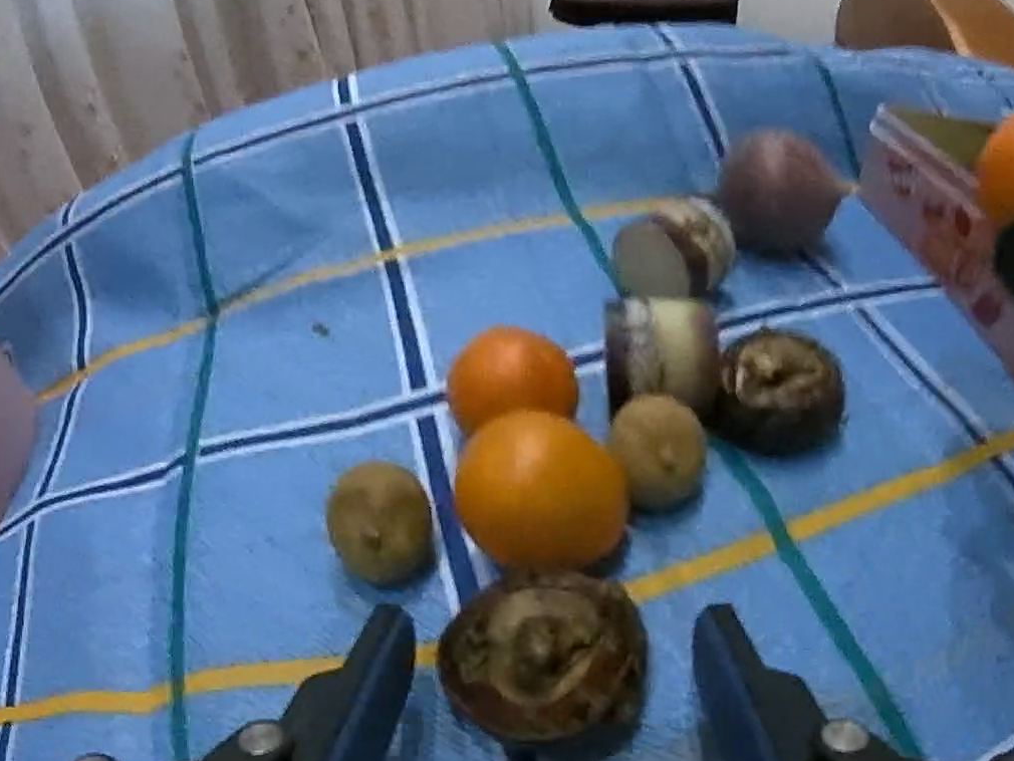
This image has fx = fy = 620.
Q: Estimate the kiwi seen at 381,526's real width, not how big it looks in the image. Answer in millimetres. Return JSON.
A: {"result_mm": 25}
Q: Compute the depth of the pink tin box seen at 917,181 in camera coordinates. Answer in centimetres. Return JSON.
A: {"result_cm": 20.6}
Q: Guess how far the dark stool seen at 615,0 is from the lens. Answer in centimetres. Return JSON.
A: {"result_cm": 146.3}
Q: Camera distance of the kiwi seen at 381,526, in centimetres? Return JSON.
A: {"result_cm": 13.5}
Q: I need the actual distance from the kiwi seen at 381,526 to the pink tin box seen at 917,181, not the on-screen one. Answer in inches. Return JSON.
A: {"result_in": 9.6}
